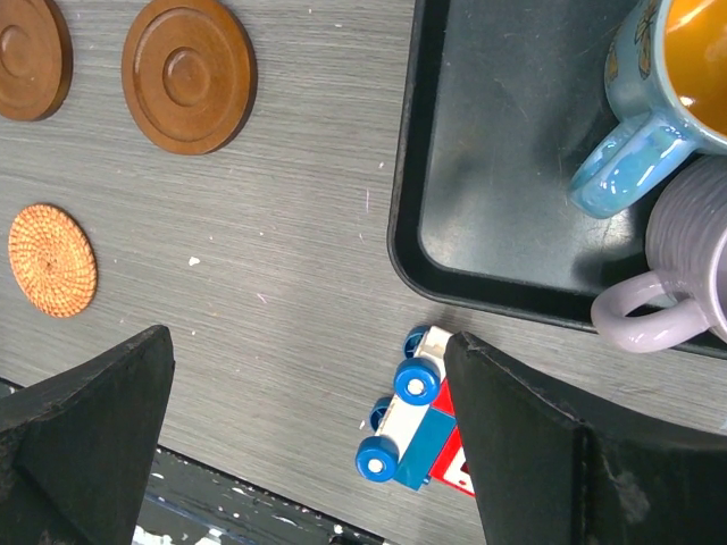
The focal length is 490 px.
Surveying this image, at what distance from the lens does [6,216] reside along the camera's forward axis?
43.7cm

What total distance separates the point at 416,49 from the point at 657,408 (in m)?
0.258

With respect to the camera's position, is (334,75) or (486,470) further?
(334,75)

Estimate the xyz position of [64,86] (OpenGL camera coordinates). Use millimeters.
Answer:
(-241, 150, -375)

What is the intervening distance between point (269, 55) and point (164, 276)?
0.644 ft

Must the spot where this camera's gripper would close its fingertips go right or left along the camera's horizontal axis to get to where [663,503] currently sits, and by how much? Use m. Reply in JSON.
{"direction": "right", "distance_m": 0.052}

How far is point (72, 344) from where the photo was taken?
0.453 meters

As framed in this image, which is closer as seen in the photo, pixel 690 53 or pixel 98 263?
pixel 690 53

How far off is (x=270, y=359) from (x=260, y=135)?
0.566 feet

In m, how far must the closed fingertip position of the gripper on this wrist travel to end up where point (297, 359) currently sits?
0.241

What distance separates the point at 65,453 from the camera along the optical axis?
81mm

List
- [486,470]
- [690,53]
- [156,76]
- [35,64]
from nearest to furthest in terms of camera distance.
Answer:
[486,470], [690,53], [156,76], [35,64]

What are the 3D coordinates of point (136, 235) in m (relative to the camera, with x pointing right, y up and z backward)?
(-0.191, 0.031, -0.398)

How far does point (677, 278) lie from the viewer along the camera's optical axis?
0.247 metres

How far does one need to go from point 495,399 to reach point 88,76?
0.405 m

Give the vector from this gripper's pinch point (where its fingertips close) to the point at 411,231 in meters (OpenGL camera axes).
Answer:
(0.047, 0.047, -0.174)

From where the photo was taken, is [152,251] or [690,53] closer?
[690,53]

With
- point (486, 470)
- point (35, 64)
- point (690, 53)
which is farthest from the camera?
point (35, 64)

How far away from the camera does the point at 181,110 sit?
34.7 cm

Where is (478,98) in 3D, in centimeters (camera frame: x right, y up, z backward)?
(6.7, 10.3, -29.7)

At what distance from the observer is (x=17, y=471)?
67 mm

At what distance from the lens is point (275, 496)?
425mm

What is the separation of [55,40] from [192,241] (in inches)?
7.42

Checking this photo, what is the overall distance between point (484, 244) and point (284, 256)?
0.142 meters

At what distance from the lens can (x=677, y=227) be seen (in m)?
0.244

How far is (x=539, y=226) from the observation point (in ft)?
1.006

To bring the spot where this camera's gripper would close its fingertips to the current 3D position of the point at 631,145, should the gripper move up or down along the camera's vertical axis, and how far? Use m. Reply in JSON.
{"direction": "up", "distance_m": 0.067}
